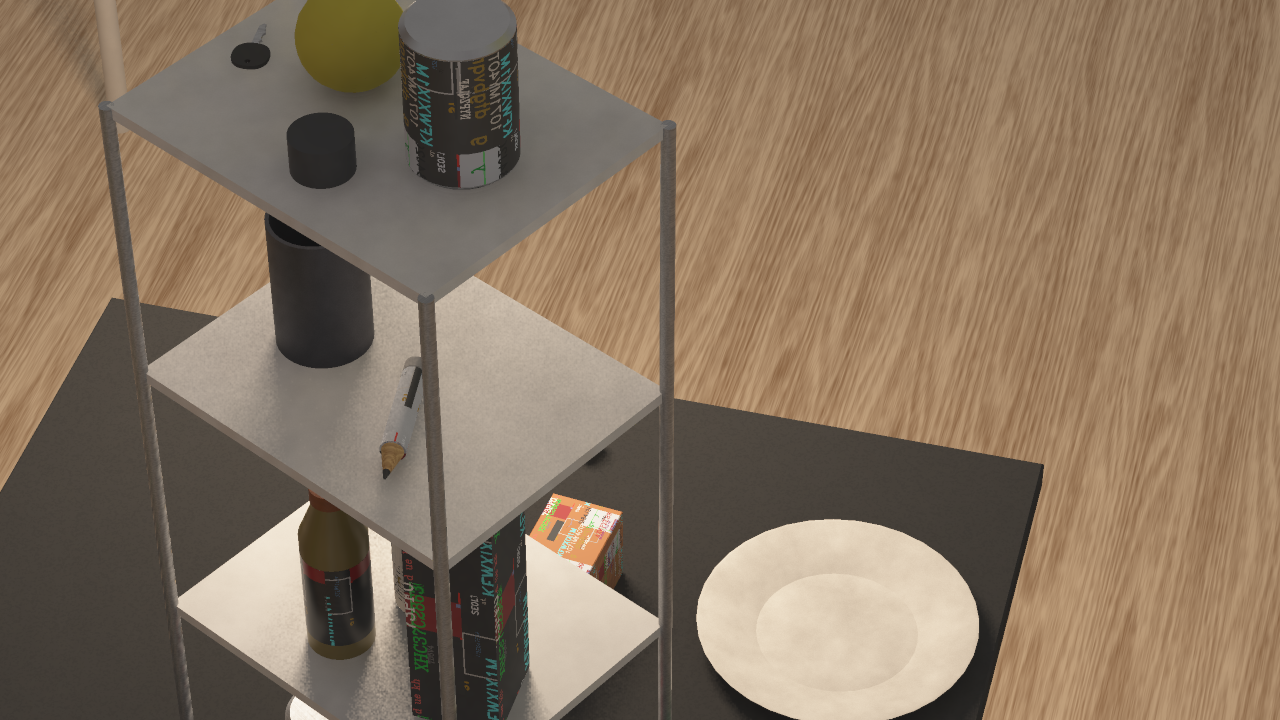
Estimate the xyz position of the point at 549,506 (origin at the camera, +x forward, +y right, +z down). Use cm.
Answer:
(291.1, -7.6, 12.3)

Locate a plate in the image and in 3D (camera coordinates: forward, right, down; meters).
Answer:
[837, 621], at (2.907, 0.166, 0.219)

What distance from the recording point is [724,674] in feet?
9.32

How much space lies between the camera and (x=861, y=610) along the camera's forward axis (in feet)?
9.57

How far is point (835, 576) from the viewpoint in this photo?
2.95 m

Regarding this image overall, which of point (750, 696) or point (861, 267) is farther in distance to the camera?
point (861, 267)

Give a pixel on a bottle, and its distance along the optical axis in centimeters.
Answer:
(336,581), 249.3 centimeters

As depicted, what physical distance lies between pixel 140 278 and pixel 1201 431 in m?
1.33

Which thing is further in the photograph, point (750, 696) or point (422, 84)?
point (750, 696)

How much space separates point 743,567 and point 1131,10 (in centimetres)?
203.9

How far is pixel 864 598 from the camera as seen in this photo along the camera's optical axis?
2926 mm

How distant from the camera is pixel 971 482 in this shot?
303.6 centimetres

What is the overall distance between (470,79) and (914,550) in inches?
36.75

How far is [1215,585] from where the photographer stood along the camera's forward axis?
3961 millimetres

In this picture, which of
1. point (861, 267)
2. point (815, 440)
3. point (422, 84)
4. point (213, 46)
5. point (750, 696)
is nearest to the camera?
point (422, 84)

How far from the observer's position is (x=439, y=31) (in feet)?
7.06

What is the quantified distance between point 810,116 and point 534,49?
1.306 ft

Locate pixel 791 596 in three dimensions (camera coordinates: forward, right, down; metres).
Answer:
(2.928, 0.128, 0.200)

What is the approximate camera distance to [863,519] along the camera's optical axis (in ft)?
9.85
